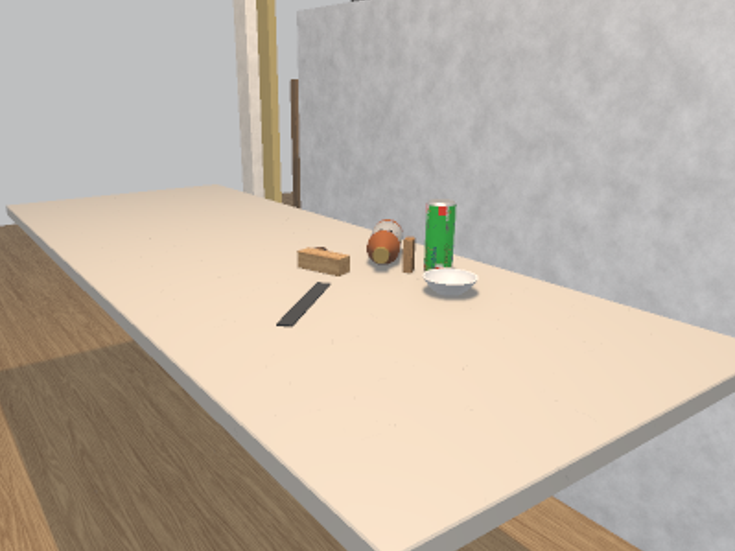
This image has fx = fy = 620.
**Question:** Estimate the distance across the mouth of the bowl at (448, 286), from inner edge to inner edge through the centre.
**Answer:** 0.09 metres

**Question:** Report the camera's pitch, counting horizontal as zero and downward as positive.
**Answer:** 17°

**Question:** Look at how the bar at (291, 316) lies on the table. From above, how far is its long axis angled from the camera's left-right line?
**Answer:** 78°

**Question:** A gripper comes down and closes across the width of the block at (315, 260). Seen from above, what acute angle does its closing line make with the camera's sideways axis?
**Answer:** 56°

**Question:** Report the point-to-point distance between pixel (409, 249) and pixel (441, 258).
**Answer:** 0.06 metres

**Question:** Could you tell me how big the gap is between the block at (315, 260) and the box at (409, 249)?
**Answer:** 0.10 metres

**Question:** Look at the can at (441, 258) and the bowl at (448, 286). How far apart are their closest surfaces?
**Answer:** 0.04 metres

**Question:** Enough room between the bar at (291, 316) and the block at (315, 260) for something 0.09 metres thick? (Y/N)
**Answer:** N

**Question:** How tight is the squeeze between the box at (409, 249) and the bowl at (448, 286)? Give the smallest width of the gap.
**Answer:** 0.07 metres

